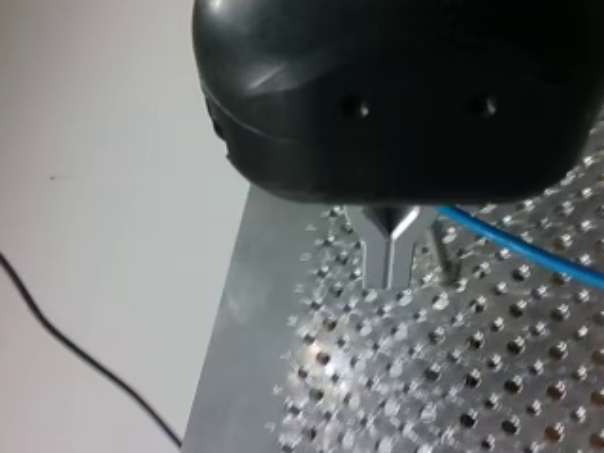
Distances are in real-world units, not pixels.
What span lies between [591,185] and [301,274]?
0.172 metres

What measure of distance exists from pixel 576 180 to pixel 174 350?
80.1 cm

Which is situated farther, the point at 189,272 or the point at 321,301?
the point at 189,272

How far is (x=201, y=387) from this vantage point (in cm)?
33.3

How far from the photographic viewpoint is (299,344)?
0.325 metres

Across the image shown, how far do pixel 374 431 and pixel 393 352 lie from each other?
0.042m

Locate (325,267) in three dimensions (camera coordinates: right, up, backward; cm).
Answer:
(1.4, -2.4, -34.0)

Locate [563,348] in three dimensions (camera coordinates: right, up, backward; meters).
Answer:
(0.130, -0.061, -0.278)

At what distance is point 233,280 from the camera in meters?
0.356

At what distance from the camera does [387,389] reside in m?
0.299

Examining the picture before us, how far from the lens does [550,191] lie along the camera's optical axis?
0.313m

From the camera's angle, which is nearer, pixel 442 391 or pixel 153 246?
pixel 442 391

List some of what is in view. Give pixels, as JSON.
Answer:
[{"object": "cable", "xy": [587, 274]}]

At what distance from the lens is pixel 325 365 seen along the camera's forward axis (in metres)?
0.316

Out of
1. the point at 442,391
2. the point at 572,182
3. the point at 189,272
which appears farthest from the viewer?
the point at 189,272

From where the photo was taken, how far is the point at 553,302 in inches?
11.36

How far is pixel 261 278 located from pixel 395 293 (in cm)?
8.4

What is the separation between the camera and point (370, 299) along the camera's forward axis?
326 mm
